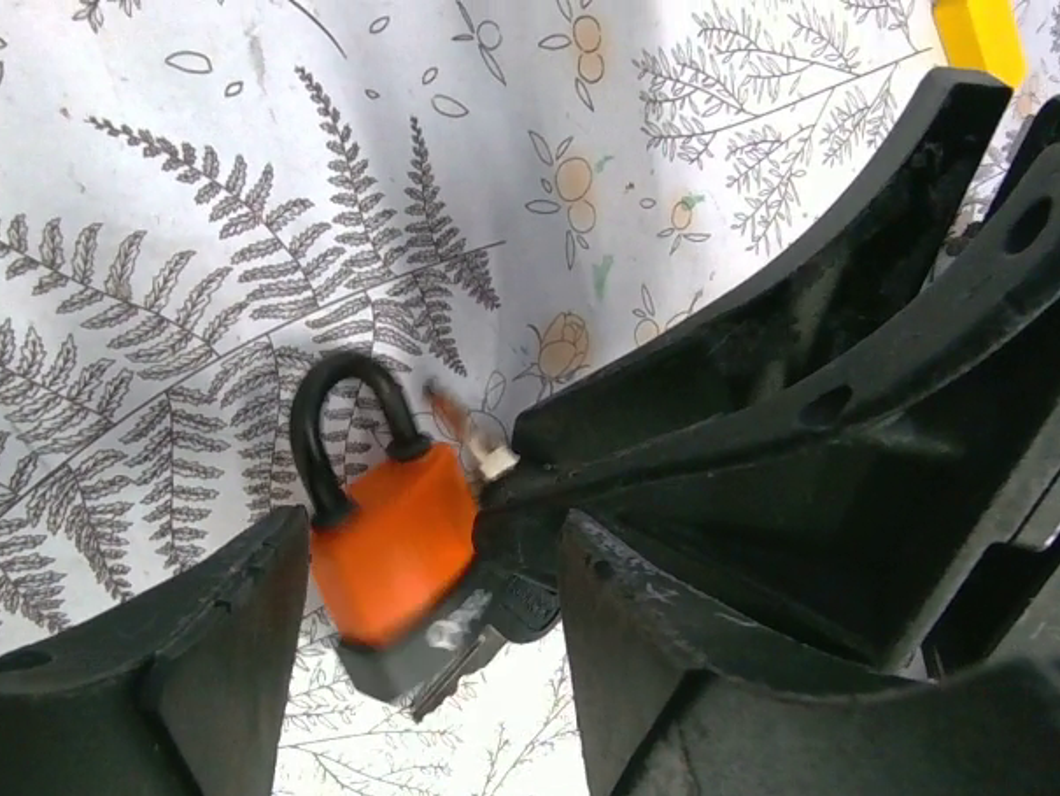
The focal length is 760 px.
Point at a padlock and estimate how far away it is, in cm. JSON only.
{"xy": [402, 582], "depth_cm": 15.6}
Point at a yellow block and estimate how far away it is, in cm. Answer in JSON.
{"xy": [975, 48], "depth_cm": 27.6}
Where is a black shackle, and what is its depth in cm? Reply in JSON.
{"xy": [340, 367], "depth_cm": 16.7}
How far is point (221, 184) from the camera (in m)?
0.15
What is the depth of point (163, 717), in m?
0.06
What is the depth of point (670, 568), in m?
0.14
